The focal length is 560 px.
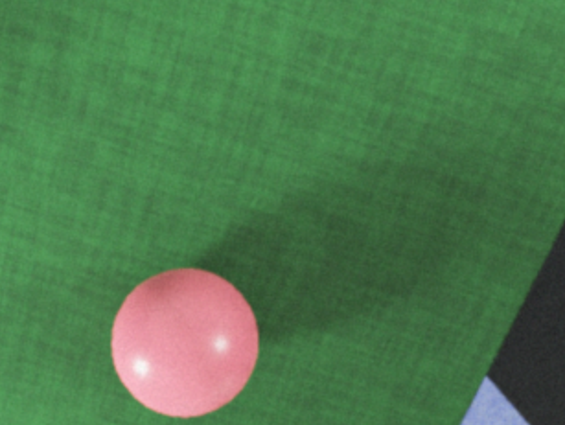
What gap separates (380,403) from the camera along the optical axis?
301mm

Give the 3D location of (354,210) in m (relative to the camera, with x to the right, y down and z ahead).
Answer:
(0.034, 0.000, 0.279)

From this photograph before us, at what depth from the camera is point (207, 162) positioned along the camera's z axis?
0.269 metres

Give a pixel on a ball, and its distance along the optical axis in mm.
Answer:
(184, 343), 219 mm

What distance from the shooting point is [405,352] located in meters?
0.295

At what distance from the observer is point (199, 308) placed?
0.226 m

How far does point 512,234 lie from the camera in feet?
0.939

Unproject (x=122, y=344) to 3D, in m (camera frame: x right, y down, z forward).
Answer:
(-0.068, 0.056, 0.227)

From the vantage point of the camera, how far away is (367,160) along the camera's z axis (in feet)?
0.899

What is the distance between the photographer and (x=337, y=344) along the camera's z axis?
0.292 m

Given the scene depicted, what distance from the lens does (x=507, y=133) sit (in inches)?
10.87
